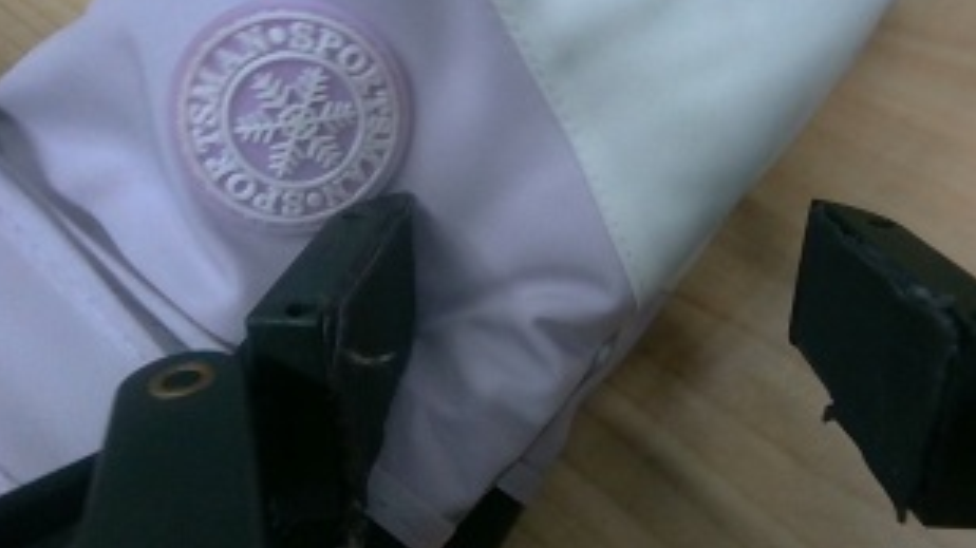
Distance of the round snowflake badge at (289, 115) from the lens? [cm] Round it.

About 9 cm.

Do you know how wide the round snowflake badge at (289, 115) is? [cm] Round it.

About 3 cm.

